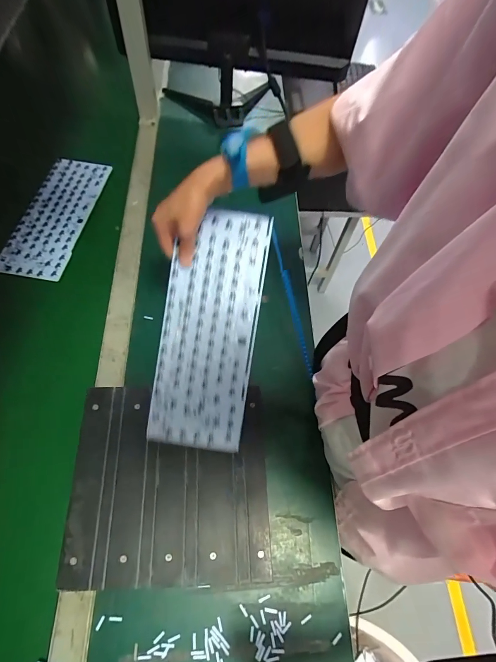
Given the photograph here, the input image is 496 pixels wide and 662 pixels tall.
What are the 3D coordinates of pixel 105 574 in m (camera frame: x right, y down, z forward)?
(-0.166, 0.285, 0.309)

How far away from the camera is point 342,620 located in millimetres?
325

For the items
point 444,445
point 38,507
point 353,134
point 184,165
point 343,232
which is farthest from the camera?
point 343,232

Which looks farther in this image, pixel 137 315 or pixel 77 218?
pixel 77 218

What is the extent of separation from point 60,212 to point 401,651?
1.044m

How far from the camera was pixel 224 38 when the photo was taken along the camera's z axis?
783mm

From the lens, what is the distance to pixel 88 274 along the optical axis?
2.308 ft

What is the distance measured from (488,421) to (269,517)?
30.0cm

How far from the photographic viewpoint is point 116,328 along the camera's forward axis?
503 mm

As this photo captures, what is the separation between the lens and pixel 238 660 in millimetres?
291

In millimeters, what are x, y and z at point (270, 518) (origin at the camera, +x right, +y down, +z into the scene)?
(28, 249, 374)

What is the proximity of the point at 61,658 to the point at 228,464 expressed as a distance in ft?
0.910

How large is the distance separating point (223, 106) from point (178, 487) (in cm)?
84.6

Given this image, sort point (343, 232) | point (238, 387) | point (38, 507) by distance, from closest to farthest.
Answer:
point (238, 387) < point (38, 507) < point (343, 232)

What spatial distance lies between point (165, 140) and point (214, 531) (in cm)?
79.9

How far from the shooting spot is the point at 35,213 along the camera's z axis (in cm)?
63.4

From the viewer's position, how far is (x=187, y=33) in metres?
0.771

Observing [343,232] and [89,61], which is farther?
[89,61]

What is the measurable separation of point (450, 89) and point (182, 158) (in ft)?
2.012

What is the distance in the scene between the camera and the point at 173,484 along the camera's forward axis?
36.7cm

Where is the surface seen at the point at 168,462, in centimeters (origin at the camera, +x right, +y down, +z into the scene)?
(-10.6, 17.7, 37.8)

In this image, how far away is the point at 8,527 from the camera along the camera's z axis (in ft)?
1.741

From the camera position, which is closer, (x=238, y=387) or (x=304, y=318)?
(x=238, y=387)
